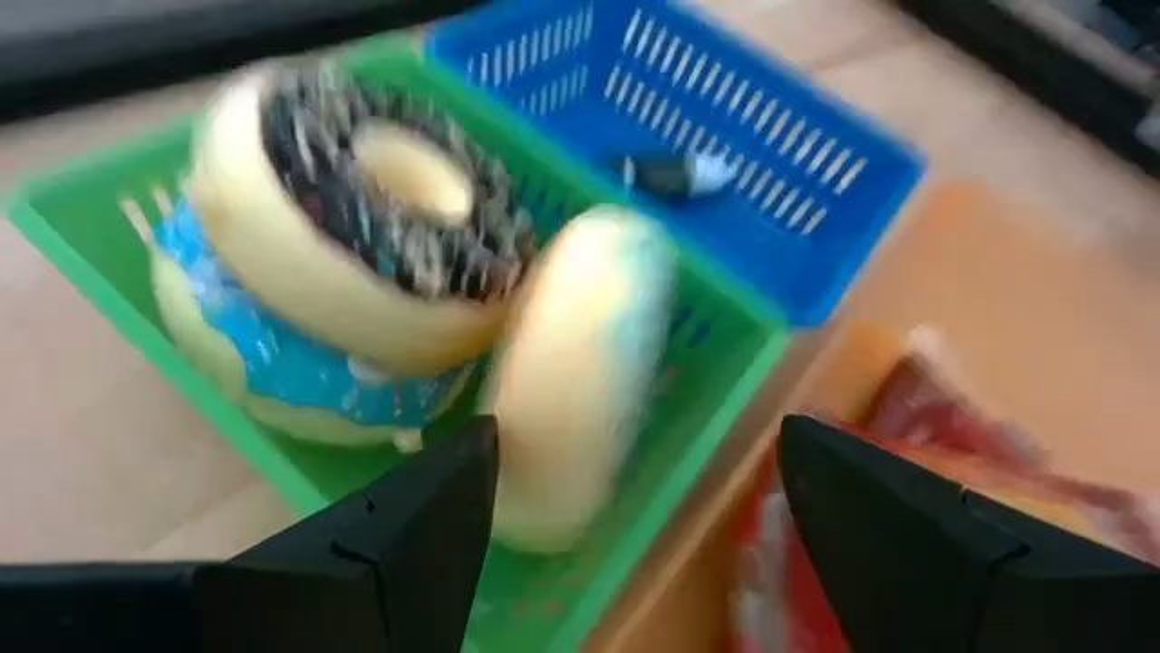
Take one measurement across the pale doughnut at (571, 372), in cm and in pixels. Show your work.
Real size: about 7.3 cm
Opposite edges: (525, 549), (618, 208)
Apparent size = sqrt((618 - 525)^2 + (549 - 208)^2) = 353 px
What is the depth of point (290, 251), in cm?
10.6
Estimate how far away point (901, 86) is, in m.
0.37
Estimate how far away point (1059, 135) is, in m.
0.38
